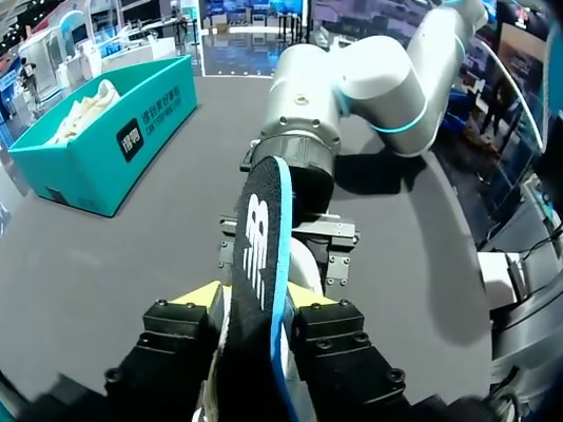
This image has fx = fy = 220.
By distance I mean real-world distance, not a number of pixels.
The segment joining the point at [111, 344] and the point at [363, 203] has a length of 0.39 metres.
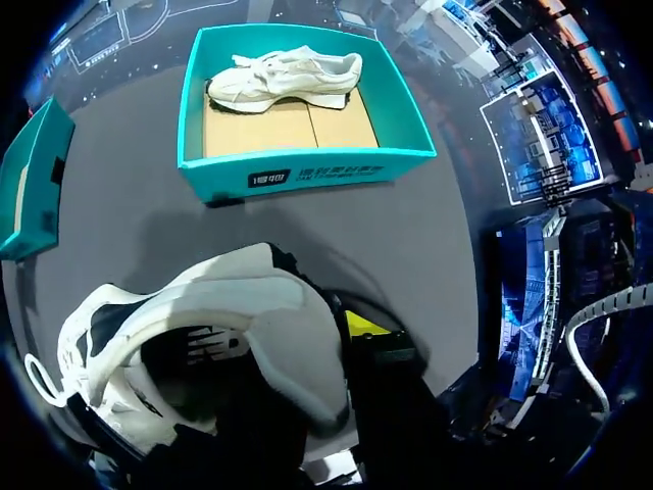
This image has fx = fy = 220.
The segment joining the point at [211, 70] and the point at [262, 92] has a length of 0.15 metres.
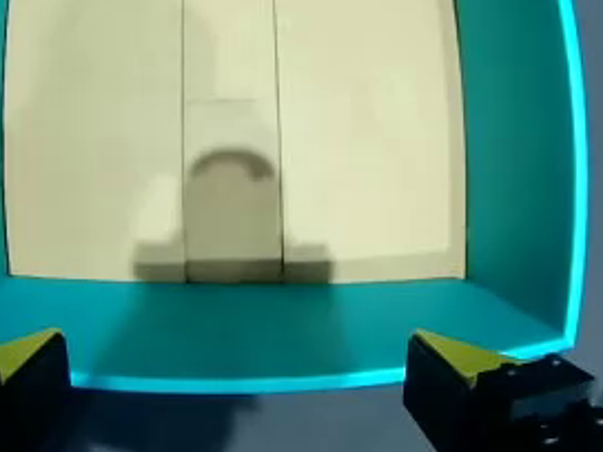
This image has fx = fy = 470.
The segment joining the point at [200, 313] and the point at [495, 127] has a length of 0.23 metres.
